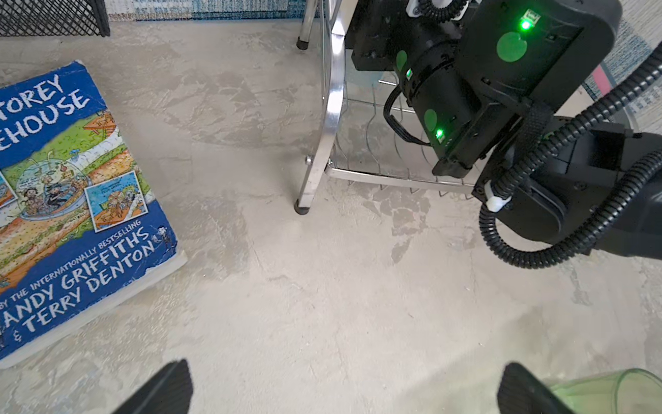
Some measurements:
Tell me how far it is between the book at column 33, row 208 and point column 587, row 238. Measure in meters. 0.372
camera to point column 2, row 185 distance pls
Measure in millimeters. 268
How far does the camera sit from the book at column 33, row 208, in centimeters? 26.6
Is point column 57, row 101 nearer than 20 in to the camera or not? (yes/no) yes
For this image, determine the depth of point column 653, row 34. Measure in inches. 21.8
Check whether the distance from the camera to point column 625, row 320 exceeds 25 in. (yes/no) no
